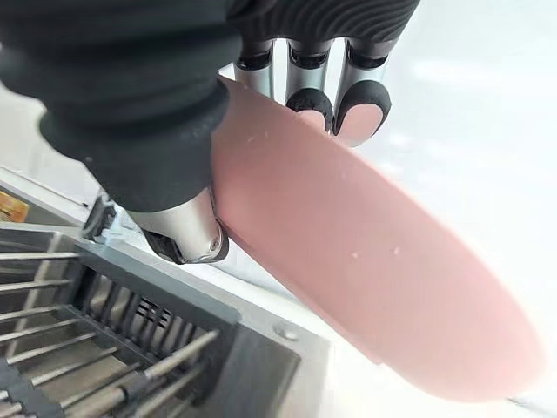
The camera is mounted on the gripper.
How far does the cup near (375, 261) lie from the point of view of this shot? Give it in m. Format: JSON
Answer: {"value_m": 0.069}
The cup near (375, 261) from the spot at pixel (443, 325), distance? Give it in m. Format: JSON
Answer: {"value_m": 0.025}
i need the depth for the spot at pixel (372, 106)
Give it in m. Format: JSON
Answer: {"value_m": 0.109}
Find the depth of the spot at pixel (427, 389). Give it in m. Format: JSON
Answer: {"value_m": 0.078}
How far is the spot at pixel (430, 281) from where the picture was taken? Give it in m. Format: JSON
Answer: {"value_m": 0.067}
Give the depth of the spot at pixel (289, 284) relative to the camera. Give it in m. Format: JSON
Answer: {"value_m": 0.086}
Kindly provide the distance between the spot at pixel (427, 389) and the spot at pixel (236, 154). Give it in m. Format: JSON
Answer: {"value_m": 0.089}
Estimate, in the real 3D scene, the distance from the spot at pixel (372, 106) to the spot at pixel (520, 383). Give it in m. Format: JSON
Answer: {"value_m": 0.102}
